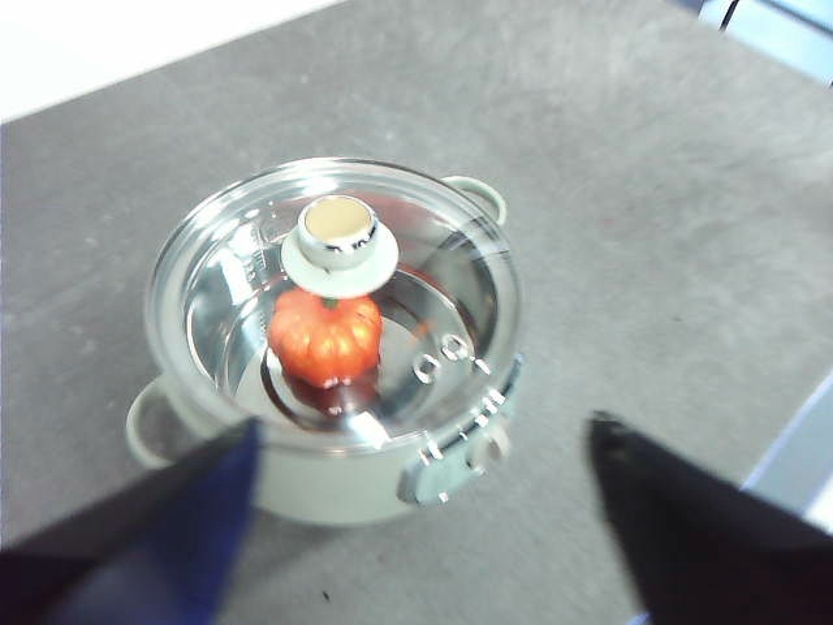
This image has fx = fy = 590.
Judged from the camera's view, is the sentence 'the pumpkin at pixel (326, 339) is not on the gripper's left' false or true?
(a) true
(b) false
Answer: b
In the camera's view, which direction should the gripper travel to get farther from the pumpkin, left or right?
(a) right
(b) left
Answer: a
